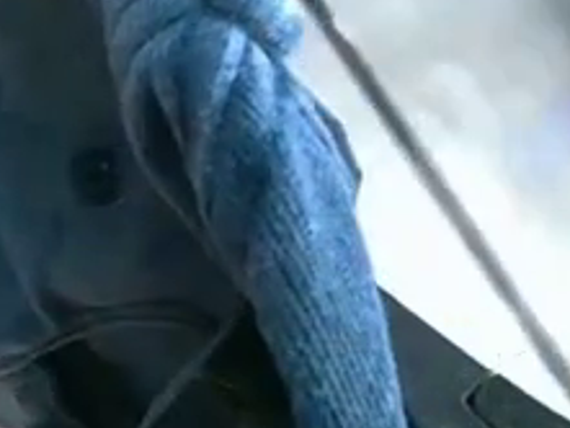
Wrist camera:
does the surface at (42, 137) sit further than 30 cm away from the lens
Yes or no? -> no
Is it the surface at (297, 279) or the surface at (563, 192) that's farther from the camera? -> The farther one is the surface at (563, 192).
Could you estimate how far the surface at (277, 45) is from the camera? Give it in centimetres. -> Around 9.8 cm.
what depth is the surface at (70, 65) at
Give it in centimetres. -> Estimated at 11.7 cm.
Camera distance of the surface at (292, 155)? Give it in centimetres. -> 8.6 cm, roughly.
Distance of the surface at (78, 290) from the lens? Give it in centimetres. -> The depth is 12.4 cm.
